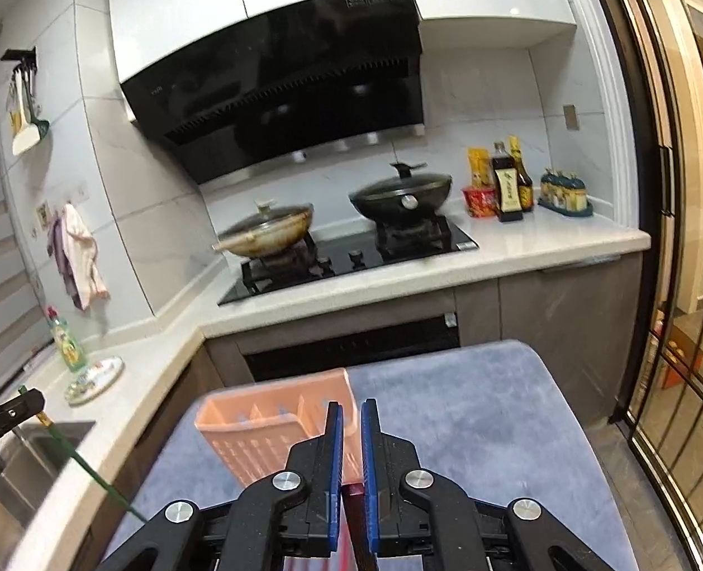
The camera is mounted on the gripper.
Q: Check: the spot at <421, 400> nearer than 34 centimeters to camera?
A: No.
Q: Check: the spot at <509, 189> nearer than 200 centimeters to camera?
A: Yes.
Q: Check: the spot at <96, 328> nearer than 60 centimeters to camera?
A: No.
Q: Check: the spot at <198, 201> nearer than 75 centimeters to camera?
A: No.
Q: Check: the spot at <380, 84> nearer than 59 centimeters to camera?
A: No.
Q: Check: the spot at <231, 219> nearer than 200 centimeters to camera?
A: Yes.
